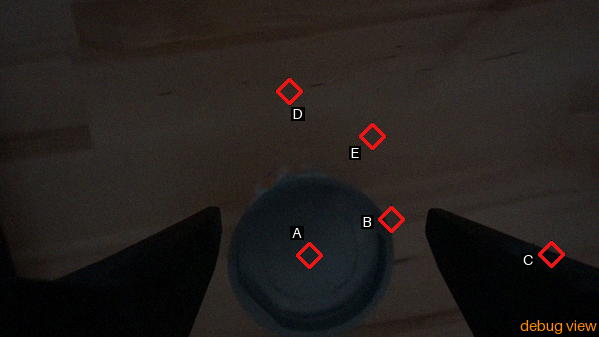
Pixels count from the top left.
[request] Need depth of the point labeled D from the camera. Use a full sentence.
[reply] The point labeled D is at a depth of 0.166 metres.
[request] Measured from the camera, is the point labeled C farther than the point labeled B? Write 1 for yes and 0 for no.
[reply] 0
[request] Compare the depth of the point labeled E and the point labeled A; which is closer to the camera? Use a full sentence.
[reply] Of the point labeled E and the point labeled A, the one in front from the camera's view is the point labeled A.
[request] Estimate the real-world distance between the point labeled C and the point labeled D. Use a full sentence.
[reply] Taking depth into account, the point labeled C and the point labeled D are 0.132 metres apart.
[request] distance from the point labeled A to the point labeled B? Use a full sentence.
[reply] Between the point labeled A and the point labeled B, the distance is 0.077 metres.
